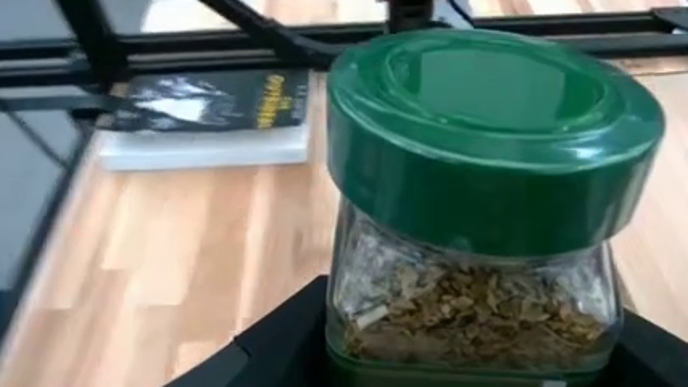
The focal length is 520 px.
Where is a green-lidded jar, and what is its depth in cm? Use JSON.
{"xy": [495, 134], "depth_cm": 5.9}
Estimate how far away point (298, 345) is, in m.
0.074
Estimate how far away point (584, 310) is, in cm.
6.9
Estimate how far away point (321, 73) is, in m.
0.635
